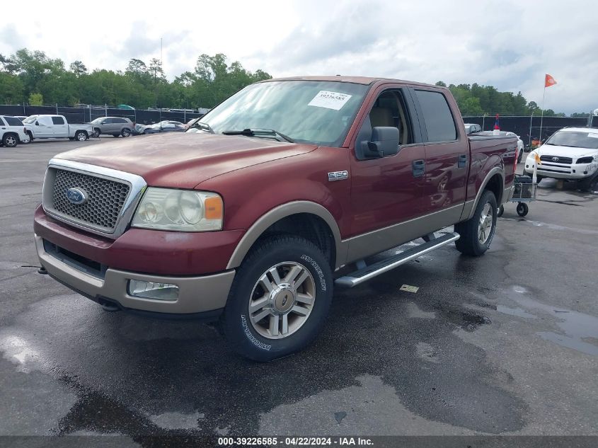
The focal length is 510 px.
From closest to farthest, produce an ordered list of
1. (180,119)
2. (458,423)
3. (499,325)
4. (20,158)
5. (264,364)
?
(458,423), (264,364), (499,325), (20,158), (180,119)

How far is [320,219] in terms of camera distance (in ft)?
12.3

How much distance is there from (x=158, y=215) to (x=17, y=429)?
137cm

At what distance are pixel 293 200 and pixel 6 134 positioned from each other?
27.7 meters

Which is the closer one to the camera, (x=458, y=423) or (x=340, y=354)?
(x=458, y=423)

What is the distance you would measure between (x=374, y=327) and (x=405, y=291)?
1.07 m

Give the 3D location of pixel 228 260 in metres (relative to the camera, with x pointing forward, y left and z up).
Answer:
(3.05, 0.42, -0.22)

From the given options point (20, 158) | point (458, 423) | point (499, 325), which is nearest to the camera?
point (458, 423)

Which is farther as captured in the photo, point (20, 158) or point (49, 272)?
point (20, 158)

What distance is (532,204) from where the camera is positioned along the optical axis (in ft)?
37.1

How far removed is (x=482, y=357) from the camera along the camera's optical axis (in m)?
3.77

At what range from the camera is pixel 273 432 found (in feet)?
9.16

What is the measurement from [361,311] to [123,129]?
125 feet

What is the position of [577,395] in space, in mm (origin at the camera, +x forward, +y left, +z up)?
(3287, -1785, -1099)

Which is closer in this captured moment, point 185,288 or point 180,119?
point 185,288

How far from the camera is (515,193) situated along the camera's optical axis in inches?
360

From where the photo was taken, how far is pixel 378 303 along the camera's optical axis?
15.8 ft

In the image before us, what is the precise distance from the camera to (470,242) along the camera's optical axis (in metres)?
6.34

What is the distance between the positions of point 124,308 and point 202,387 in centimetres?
70

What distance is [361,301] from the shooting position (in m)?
4.87

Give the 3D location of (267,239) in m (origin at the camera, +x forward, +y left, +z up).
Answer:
(3.38, 0.21, -0.10)

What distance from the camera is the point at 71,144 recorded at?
101 feet

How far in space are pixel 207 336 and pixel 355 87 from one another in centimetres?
242
